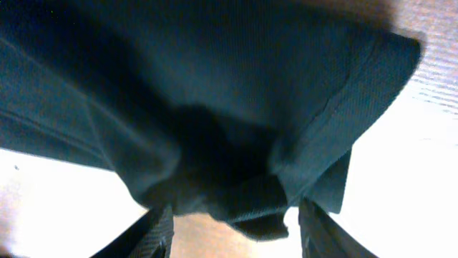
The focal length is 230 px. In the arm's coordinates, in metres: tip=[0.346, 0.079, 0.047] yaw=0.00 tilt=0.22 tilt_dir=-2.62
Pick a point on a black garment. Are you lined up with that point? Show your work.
Black garment: pixel (215, 97)
Going straight down, the gripper lands at: (239, 162)
Error right in the picture ≈ -0.013 m
Error up in the picture ≈ 0.033 m
Picture right, in the arm's axes = (cos(yaw), sin(yaw)) = (cos(0.00), sin(0.00)) = (1.000, 0.000)
Picture up, in the arm's axes = (-sin(yaw), cos(yaw)) = (0.000, 1.000)
Move = error right · picture right + error up · picture up = -0.013 · (1.000, 0.000) + 0.033 · (0.000, 1.000) = (-0.013, 0.033) m
Goal = tip + move = (0.346, 0.079) + (-0.013, 0.033) = (0.333, 0.112) m
Length of the move = √((-0.013)² + 0.033²) = 0.035 m
Lined up (within 0.02 m)? 0.035 ≥ 0.02, so no
